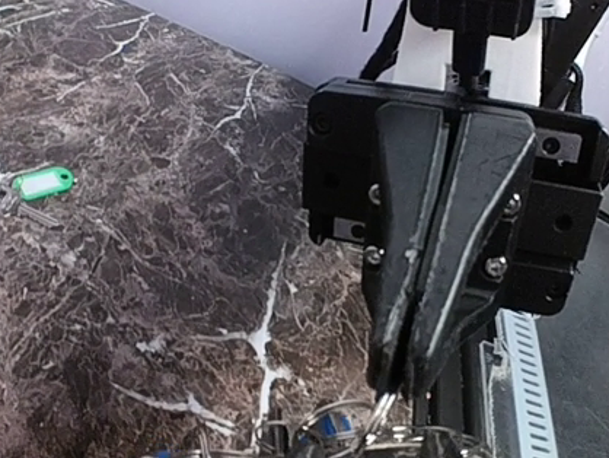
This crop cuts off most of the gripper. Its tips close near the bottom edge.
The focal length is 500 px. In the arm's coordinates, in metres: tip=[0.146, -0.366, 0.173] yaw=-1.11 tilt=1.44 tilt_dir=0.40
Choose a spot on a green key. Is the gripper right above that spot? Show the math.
Green key: pixel (51, 181)
Where the gripper would land: below the picture
Gap right in the picture ≈ -0.176 m
Gap up in the picture ≈ 0.216 m
Picture right, in the arm's axes = (cos(yaw), sin(yaw)) = (cos(-1.11), sin(-1.11)) = (0.445, -0.896)
Picture up, in the arm's axes = (-sin(yaw), cos(yaw)) = (0.896, 0.445)
Move = gap right · picture right + gap up · picture up = -0.176 · (0.445, -0.896) + 0.216 · (0.896, 0.445) = (0.115, 0.254) m
Target = tip + move = (0.146, -0.366) + (0.115, 0.254) = (0.261, -0.112) m
Length of the move = √(0.115² + 0.254²) = 0.279 m
Lined up (within 0.02 m)? 0.279 ≥ 0.02, so no
